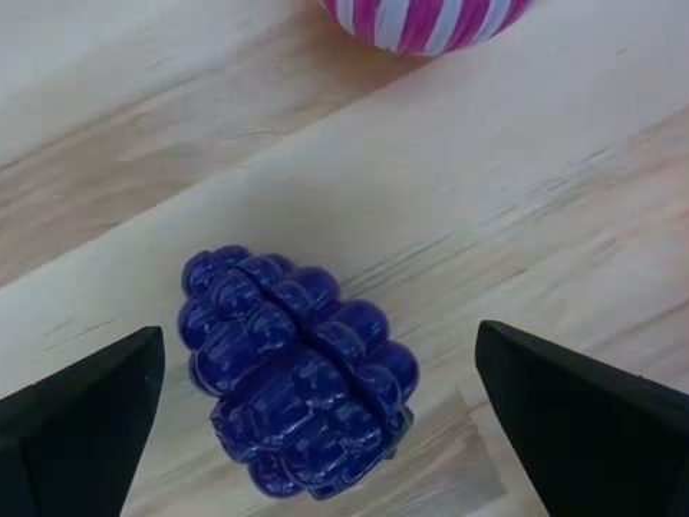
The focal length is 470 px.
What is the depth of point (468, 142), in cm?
13.0
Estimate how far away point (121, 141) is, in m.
0.13
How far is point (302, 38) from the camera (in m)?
0.12
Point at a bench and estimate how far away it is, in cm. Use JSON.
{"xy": [0, 216], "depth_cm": 12.9}
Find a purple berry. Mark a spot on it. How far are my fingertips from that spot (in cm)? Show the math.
Where the fingertips would meet: at (318, 345), depth ≈ 11.0 cm
Purple berry: at (297, 376), depth ≈ 9.6 cm
Ahead = object depth − fingertip depth = 9.6 − 11.0 = -1.4 cm
Right of the fingertips ≈ -0.6 cm
Down from the fingertips ≈ 0.4 cm
Straight-line distance = √(ahead² + right² + down²) = √((-1.4)² + (-0.6)² + 0.4²) = 1.6 cm
